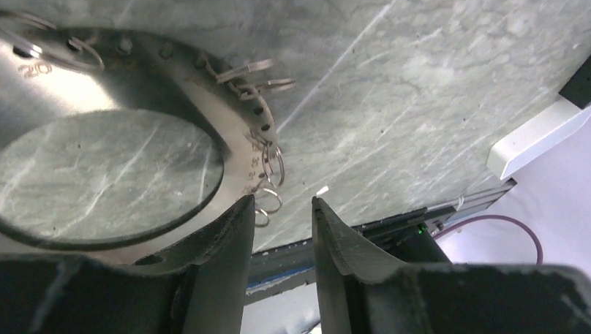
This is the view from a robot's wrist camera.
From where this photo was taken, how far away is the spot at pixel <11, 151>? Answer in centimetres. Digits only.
10.0
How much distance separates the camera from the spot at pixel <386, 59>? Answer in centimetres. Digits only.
14.8
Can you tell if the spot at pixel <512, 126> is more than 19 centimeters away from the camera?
Yes.
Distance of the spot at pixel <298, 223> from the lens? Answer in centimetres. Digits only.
24.7
